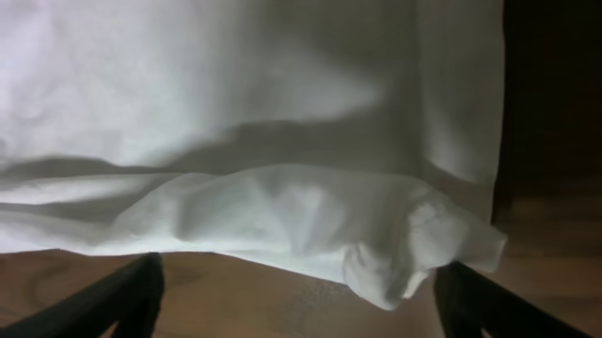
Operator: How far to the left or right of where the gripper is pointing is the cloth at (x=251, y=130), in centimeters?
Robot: 1.7 centimeters left
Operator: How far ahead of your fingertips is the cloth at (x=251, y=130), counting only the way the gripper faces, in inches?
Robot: 1.3 inches
